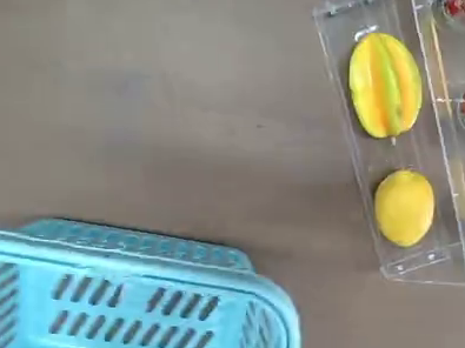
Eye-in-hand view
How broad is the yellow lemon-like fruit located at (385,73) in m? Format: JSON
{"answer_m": 0.070}

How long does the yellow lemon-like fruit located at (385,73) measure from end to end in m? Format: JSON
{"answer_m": 0.103}

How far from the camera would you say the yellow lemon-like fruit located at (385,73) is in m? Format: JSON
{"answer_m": 0.436}

